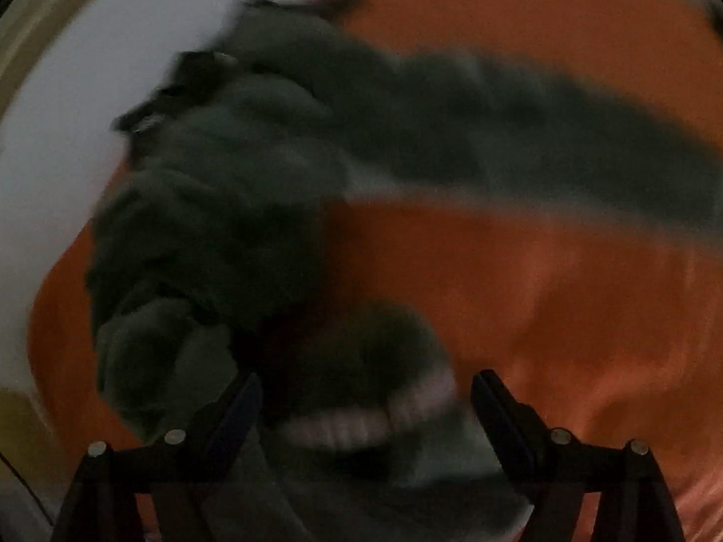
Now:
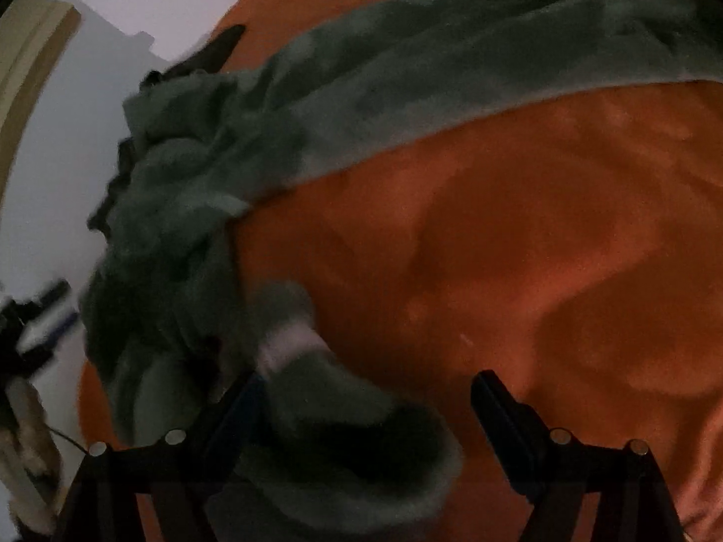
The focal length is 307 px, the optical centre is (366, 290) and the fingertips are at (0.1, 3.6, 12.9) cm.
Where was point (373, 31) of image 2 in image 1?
[544, 98]
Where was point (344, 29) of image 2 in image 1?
[519, 80]
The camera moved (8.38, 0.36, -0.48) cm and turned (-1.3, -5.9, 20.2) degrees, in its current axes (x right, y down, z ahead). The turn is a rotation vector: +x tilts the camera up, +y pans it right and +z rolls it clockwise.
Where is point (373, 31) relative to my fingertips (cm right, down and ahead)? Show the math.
Match in image 1: (544, 98)
Lens distortion: too large to triangulate
Estimated depth ≈ 13.8 cm
Right of the camera ≈ 0.4 cm
Down from the camera ≈ -15.9 cm
From the fingertips = (right, down, depth) − fingertips = (0.4, -15.9, 13.8) − (0.1, 3.6, 12.9) = (0.3, -19.5, 0.9) cm
Between the fingers? no
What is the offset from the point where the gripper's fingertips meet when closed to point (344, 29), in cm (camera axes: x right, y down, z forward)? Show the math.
Match in image 1: (519, 80)
Lens distortion: too large to triangulate
Estimated depth ≈ 14.5 cm
Right of the camera ≈ -1.5 cm
Down from the camera ≈ -17.0 cm
From the fingertips = (right, down, depth) − fingertips = (-1.5, -17.0, 14.5) − (0.1, 3.6, 12.9) = (-1.6, -20.6, 1.6) cm
Between the fingers? no
